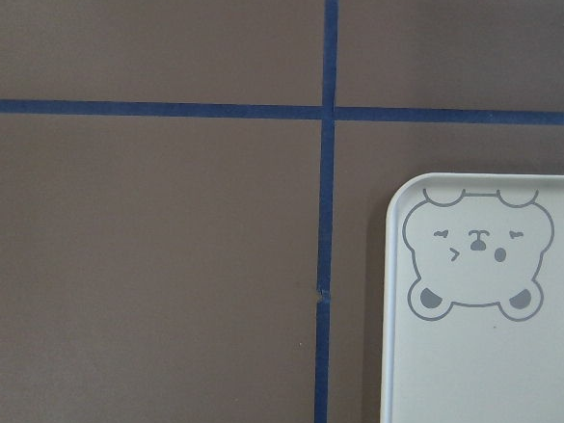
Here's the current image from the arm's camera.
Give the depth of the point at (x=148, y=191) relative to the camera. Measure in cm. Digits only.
33.0
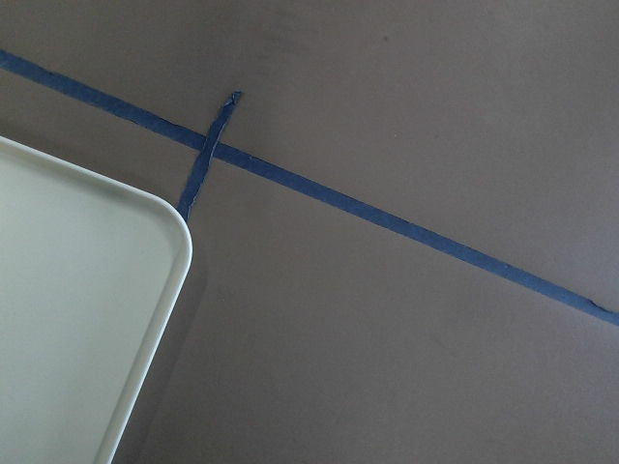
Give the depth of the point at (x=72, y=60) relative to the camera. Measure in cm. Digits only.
26.5
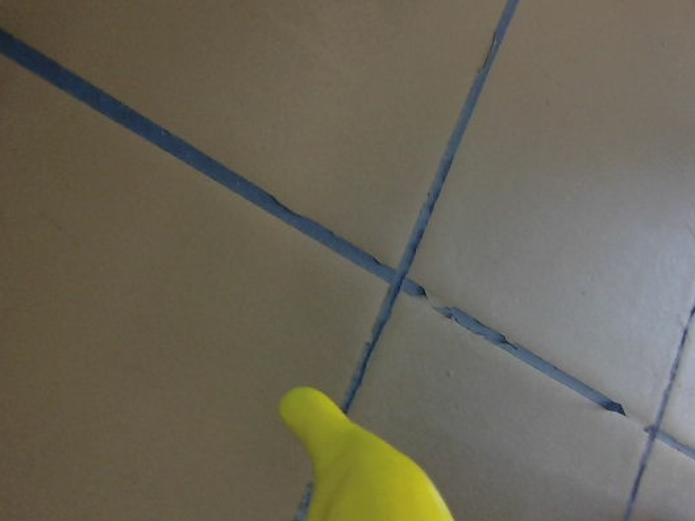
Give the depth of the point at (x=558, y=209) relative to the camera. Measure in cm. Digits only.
51.4
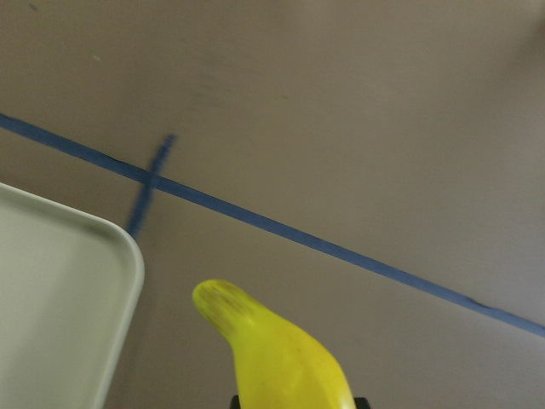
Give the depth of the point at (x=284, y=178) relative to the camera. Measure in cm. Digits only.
32.4
